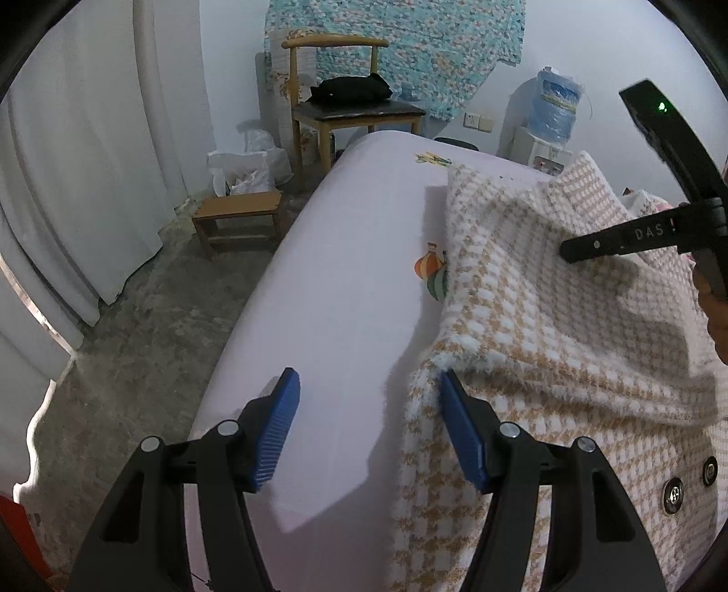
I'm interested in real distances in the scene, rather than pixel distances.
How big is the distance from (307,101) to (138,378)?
3.656 feet

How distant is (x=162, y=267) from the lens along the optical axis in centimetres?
87.4

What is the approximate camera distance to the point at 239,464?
0.06 m

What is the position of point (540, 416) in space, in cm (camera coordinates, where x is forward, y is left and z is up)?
(11.0, -8.7, -5.4)

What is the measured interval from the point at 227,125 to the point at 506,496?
1.45 m

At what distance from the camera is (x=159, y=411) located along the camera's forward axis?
0.55 m

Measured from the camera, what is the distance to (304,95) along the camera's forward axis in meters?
1.03

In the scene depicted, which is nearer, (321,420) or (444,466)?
(444,466)

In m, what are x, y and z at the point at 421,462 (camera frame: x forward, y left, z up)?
(0.100, -0.024, -0.063)

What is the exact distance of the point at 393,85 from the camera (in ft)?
3.62

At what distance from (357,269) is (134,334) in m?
0.90

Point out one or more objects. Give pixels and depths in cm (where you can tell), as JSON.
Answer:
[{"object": "water dispenser", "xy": [551, 123]}, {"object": "large checked coat", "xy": [569, 346]}, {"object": "bed", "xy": [346, 283], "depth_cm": 17.0}, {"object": "wooden chair", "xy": [360, 111], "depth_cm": 73.3}, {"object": "low stool", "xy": [238, 204], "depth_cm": 79.5}]

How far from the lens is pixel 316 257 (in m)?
0.18

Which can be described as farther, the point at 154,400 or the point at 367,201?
the point at 154,400

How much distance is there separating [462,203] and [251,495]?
240mm

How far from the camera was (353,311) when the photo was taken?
0.513ft

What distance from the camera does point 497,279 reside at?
15.4 centimetres

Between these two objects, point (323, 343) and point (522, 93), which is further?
point (522, 93)
